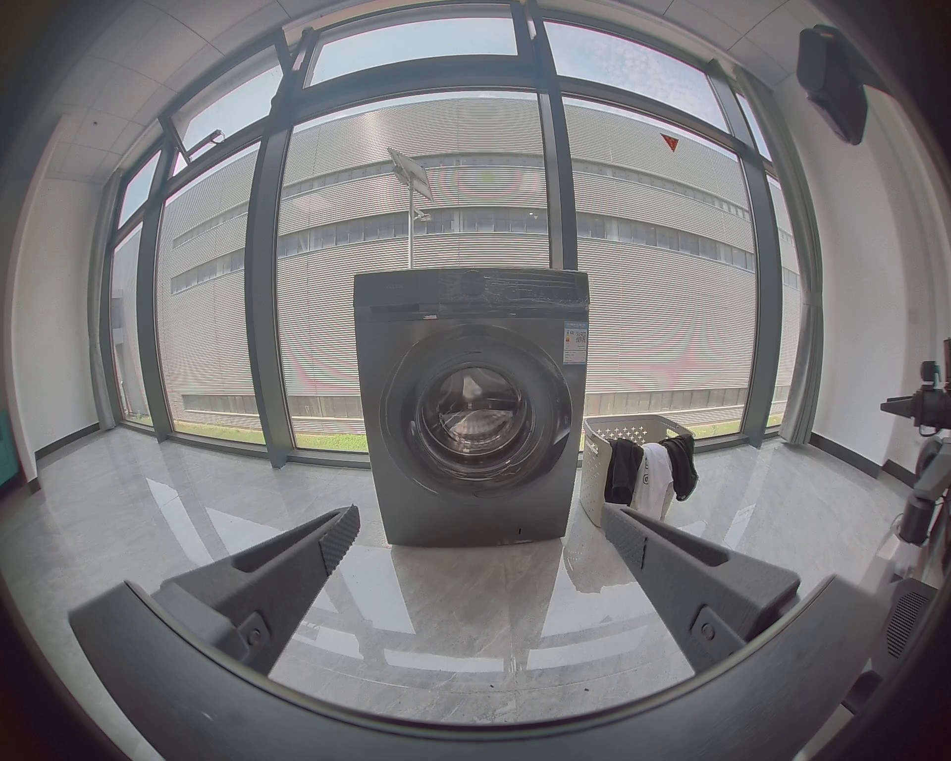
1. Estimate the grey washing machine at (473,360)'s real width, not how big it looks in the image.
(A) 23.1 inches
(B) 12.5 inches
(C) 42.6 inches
A
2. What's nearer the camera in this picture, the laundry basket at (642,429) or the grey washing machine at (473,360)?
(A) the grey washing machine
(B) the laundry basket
A
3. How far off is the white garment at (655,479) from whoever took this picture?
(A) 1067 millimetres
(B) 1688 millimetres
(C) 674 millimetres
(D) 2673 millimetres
C
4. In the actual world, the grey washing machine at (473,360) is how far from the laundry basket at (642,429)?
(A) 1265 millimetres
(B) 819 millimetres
B
